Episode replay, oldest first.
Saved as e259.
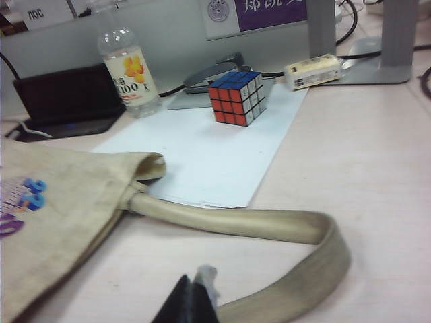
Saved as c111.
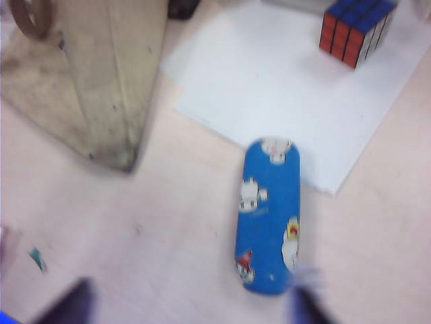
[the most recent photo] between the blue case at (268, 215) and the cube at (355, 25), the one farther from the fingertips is the cube.
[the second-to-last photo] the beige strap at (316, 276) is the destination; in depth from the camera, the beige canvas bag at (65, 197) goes closer
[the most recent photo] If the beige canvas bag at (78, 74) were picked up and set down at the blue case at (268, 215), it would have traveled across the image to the right.
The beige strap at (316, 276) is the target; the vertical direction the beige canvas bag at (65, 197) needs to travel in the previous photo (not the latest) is down.
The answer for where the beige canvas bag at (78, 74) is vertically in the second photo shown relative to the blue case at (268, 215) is up.
